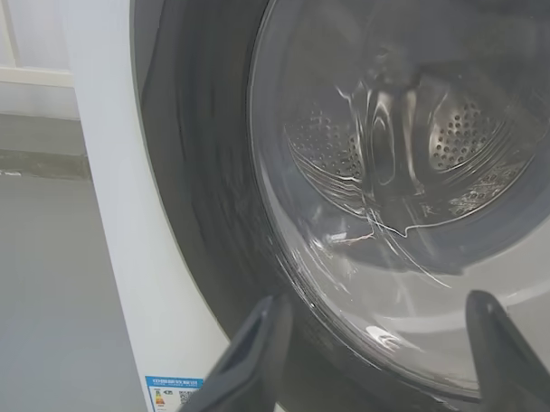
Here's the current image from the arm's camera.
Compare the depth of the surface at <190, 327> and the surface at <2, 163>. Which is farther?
surface at <2, 163>
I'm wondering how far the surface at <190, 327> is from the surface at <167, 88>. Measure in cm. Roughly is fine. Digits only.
27
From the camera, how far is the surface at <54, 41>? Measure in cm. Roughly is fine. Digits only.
115
